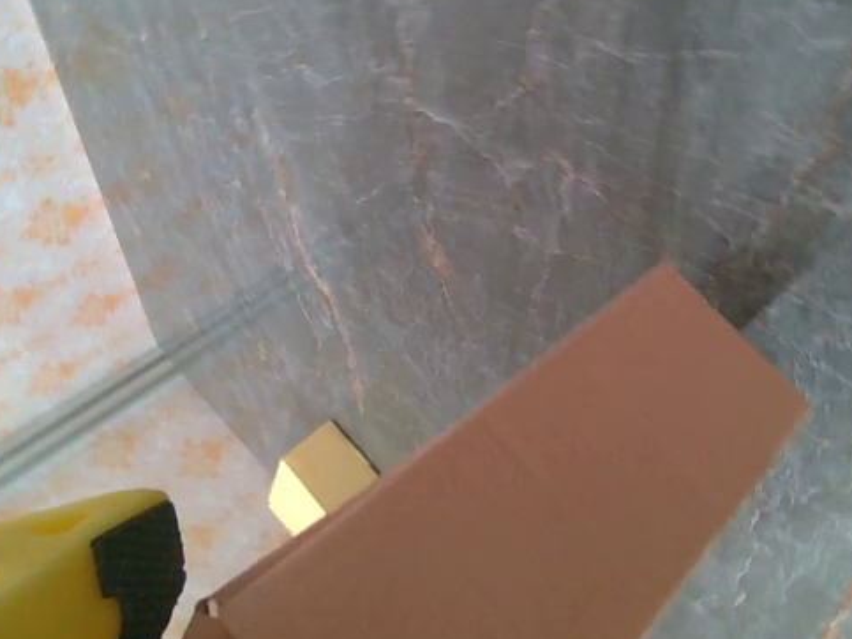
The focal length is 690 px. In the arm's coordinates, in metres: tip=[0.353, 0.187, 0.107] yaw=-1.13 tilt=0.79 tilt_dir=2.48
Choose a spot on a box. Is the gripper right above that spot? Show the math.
Box: at (514, 558)
Spot straight below the gripper: (815, 204)
Offset right in the picture ≈ -0.001 m
Offset up in the picture ≈ -0.015 m
Picture right, in the arm's axes = (cos(yaw), sin(yaw)) = (cos(-1.13), sin(-1.13)) = (0.427, -0.904)
Picture up, in the arm's axes = (-sin(yaw), cos(yaw)) = (0.904, 0.427)
Move = offset right × picture right + offset up × picture up = -0.001 × (0.427, -0.904) + (-0.015) × (0.904, 0.427) = (-0.014, -0.006) m
Goal = tip + move = (0.353, 0.187) + (-0.014, -0.006) = (0.339, 0.181) m
Length of the move = √((-0.014)² + (-0.006)²) = 0.015 m
Lined up (within 0.02 m)? 0.015 < 0.02, so yes
